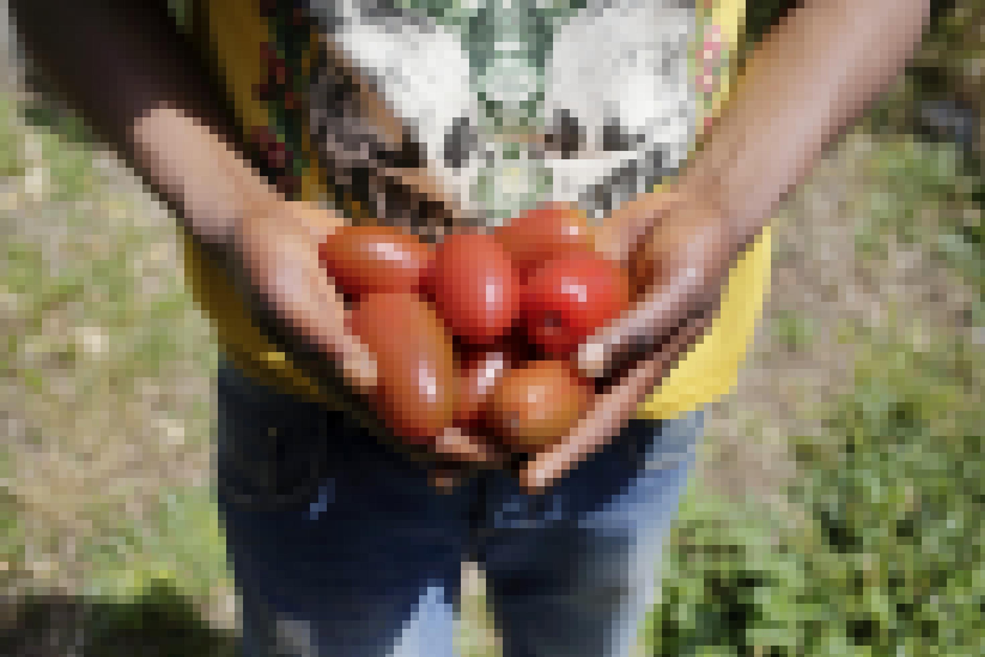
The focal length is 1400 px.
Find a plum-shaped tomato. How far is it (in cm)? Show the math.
Location: (409, 362)
Endpoints: (387, 292), (432, 436)
Size in the image = √((432 − 387)² + (436 − 292)²) = 151 px
True size ≈ 7.5 cm
Depth = focal length × true size / size in the image = 1400 × 7.5 / 151 = 69.5 cm
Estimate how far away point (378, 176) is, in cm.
70.7
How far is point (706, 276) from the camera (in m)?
0.699
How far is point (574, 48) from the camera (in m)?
0.694
